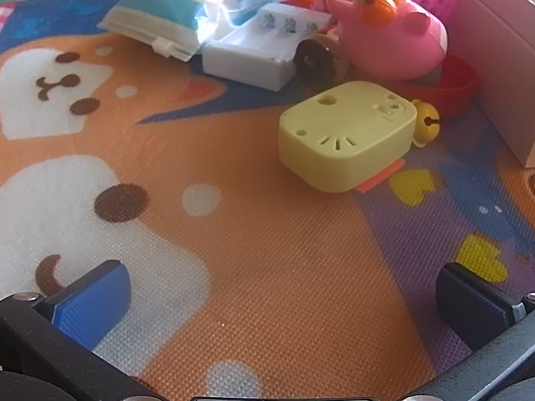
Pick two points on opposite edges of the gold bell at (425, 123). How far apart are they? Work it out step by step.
Real span ≈ 1.9 cm
Edge pixels: (425, 102), (426, 144)
Span in pixels = √((426 − 425)² + (144 − 102)²) = 42 px
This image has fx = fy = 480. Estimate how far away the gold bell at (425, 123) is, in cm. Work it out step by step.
Depth = focal length × real span / span in pixels = 480 × 1.9 / 42 = 21.7 cm
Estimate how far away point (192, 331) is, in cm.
14.0
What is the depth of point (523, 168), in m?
0.203
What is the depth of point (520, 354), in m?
0.071
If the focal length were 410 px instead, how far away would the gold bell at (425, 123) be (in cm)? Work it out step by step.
Depth = focal length × real span / span in pixels = 410 × 1.9 / 42 = 18.5 cm
